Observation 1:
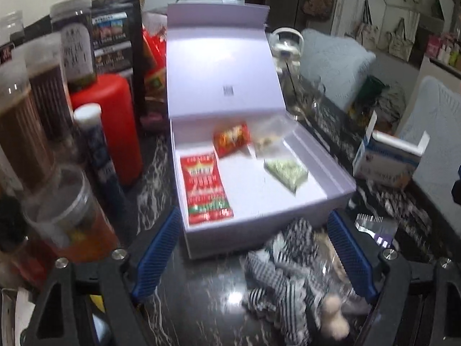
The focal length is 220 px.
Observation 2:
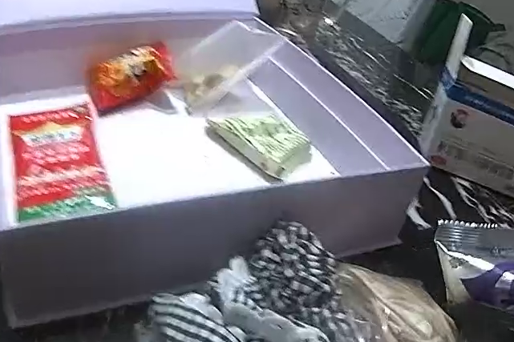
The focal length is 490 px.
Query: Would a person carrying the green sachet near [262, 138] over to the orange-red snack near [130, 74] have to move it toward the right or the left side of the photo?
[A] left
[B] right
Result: [A] left
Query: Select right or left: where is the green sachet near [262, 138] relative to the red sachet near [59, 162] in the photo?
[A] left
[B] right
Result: [B] right
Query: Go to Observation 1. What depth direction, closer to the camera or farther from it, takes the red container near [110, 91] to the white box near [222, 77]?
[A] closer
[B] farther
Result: [B] farther
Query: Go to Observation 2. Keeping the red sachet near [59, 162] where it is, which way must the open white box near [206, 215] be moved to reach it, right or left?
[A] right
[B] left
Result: [B] left
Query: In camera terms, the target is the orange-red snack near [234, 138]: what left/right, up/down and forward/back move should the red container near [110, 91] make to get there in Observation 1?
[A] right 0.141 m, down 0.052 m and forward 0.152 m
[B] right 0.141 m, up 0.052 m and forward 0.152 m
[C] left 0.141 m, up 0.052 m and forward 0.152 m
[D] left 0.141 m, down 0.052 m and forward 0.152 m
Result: [A] right 0.141 m, down 0.052 m and forward 0.152 m
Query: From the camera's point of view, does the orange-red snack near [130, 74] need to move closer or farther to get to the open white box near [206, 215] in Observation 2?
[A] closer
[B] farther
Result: [A] closer
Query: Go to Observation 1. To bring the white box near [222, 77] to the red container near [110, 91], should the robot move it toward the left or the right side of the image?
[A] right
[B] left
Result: [B] left
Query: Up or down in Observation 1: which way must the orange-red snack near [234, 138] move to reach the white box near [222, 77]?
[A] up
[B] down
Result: [A] up
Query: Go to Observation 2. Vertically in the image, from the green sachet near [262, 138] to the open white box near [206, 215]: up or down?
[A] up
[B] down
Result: [B] down
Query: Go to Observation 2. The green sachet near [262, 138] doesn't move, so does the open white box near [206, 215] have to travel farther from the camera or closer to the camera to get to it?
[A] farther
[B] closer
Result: [A] farther
